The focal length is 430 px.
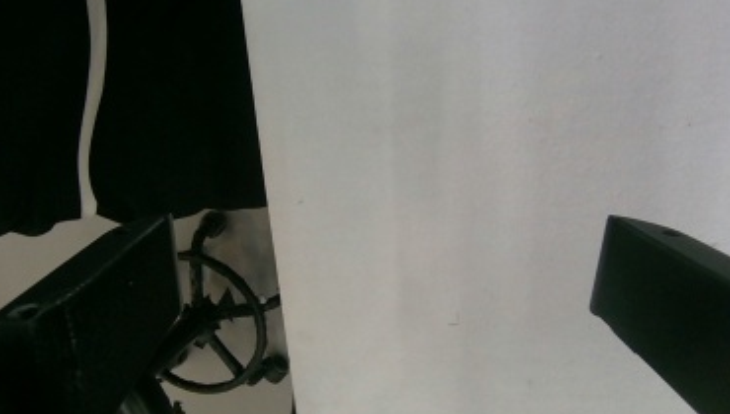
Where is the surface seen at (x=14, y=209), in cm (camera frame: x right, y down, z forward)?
(-30.4, 0.3, 35.6)

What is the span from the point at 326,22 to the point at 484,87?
0.283ft

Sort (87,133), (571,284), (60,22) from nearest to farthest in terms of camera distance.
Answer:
(571,284) < (60,22) < (87,133)

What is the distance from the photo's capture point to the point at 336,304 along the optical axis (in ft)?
0.82

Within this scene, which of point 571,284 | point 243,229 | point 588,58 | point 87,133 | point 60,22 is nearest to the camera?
point 588,58

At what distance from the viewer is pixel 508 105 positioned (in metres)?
0.21

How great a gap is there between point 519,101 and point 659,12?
0.07 meters

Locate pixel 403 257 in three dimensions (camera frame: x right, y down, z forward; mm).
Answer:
(21, 28, 238)

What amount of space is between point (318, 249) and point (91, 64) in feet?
0.83

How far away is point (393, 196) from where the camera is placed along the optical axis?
0.23m

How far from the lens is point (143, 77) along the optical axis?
0.35m

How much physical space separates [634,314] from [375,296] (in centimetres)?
16.6

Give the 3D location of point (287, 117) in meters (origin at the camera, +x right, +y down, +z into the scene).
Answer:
(-0.042, -0.049, 0.231)

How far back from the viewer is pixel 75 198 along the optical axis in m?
0.37

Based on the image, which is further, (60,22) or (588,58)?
(60,22)

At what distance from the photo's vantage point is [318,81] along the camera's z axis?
0.23 meters

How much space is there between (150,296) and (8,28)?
33.7 centimetres

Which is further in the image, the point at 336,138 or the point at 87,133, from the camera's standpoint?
the point at 87,133

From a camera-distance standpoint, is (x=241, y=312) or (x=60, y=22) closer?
(x=60, y=22)

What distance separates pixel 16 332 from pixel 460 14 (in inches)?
8.30

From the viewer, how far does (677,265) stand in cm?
7.7

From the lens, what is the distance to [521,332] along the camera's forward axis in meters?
0.24

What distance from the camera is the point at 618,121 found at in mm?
209
